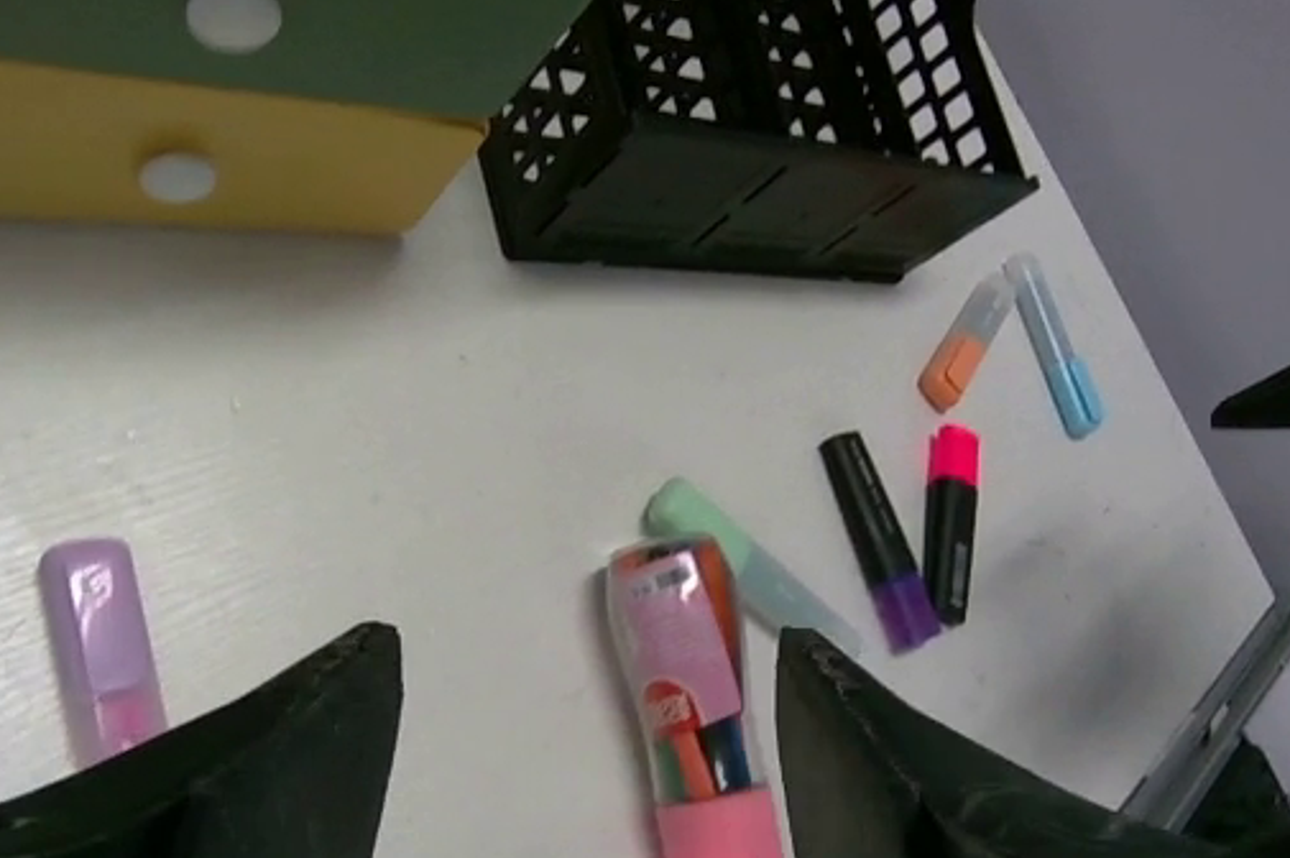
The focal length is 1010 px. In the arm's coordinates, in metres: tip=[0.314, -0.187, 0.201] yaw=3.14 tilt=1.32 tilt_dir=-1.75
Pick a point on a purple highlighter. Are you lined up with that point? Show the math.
Purple highlighter: at (90, 583)
Spot straight below the gripper: (247, 790)
Gap right in the picture ≈ -0.054 m
Gap up in the picture ≈ 0.050 m
Picture right, in the arm's axes = (cos(yaw), sin(yaw)) = (cos(3.14), sin(3.14)) = (-1.000, 0.002)
Picture up, in the arm's axes = (-sin(yaw), cos(yaw)) = (-0.002, -1.000)
Move = gap right * picture right + gap up * picture up = -0.054 * (-1.000, 0.002) + 0.050 * (-0.002, -1.000) = (0.054, -0.050) m
New position = tip + move = (0.314, -0.187) + (0.054, -0.050) = (0.368, -0.237) m
Distance to move = sqrt(0.054^2 + (-0.050)^2) = 0.074 m
Lined up (within 0.02 m)? 0.074 >= 0.02, so no
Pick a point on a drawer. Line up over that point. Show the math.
Drawer: at (425, 14)
Spot straight below the gripper: (247, 790)
Gap right in the picture ≈ -0.012 m (measured in the arm's xy plane; from this camera angle, the point appears right of the landing spot)
Gap up in the picture ≈ 0.188 m
Picture right, in the arm's axes = (cos(yaw), sin(yaw)) = (cos(3.14), sin(3.14)) = (-1.000, 0.002)
Picture up, in the arm's axes = (-sin(yaw), cos(yaw)) = (-0.002, -1.000)
Move = gap right * picture right + gap up * picture up = -0.012 * (-1.000, 0.002) + 0.188 * (-0.002, -1.000) = (0.012, -0.188) m
New position = tip + move = (0.314, -0.187) + (0.012, -0.188) = (0.326, -0.375) m
Distance to move = sqrt(0.012^2 + (-0.188)^2) = 0.188 m
Lined up before the move (within 0.02 m)? 0.188 >= 0.02, so no
